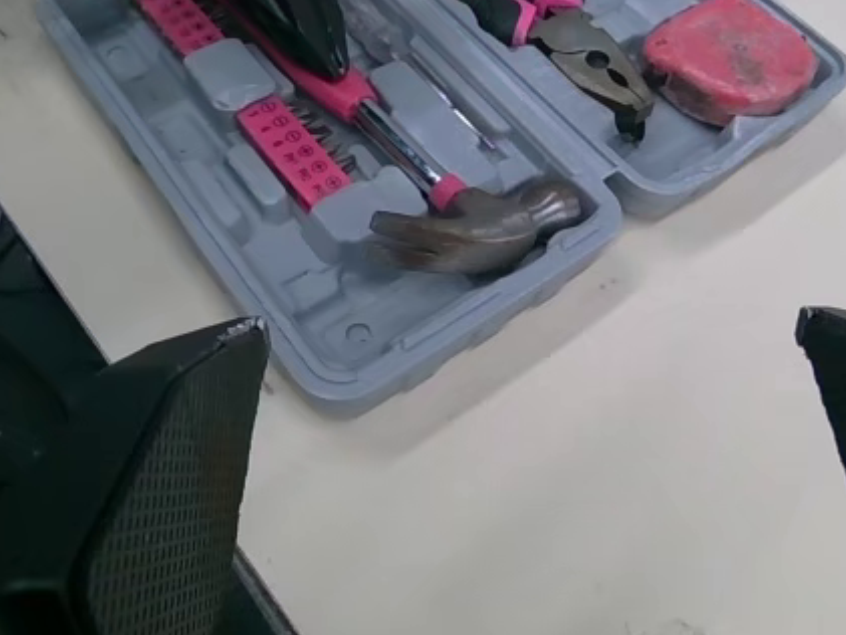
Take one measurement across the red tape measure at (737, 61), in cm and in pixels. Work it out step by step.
Actual size ≈ 5.9 cm
Opposite edges: (677, 13), (790, 103)
Apparent size = √((790 - 677)² + (103 - 13)²) = 144 px
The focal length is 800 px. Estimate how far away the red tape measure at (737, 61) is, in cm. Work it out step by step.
Depth = focal length · actual size / apparent size = 800 · 5.9 / 144 = 32.8 cm
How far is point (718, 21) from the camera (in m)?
0.317
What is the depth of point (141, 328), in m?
0.238
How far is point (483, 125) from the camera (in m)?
0.282
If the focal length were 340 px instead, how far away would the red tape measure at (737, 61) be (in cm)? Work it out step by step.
Depth = focal length · actual size / apparent size = 340 · 5.9 / 144 = 13.9 cm
